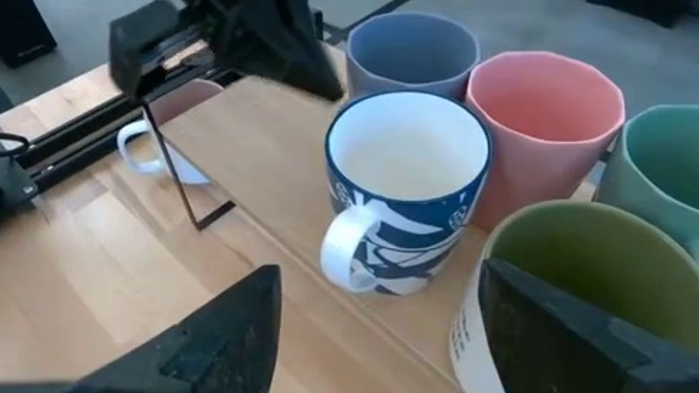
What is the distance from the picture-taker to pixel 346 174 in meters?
0.223

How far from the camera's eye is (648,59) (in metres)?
2.144

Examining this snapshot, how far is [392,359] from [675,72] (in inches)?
89.55

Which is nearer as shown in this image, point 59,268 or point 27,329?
point 27,329

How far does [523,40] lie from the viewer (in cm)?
224.1

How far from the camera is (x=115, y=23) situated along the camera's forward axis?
22.2 cm

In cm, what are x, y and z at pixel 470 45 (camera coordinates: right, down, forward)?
(7.9, -10.0, 31.4)

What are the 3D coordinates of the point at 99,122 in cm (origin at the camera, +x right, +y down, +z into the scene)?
(-33.2, -9.8, 61.3)

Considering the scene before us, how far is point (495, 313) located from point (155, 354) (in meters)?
0.068

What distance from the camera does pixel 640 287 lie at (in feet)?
0.746

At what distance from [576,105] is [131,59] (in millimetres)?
250

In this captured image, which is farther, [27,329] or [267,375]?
[27,329]

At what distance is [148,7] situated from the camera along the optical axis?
0.232m

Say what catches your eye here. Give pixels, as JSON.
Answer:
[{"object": "olive-green mug", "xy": [596, 294]}]

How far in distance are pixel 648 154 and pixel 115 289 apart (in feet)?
1.531

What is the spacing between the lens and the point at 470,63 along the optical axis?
310 millimetres

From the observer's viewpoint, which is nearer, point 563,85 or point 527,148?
point 527,148

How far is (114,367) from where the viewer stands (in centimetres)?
6.1
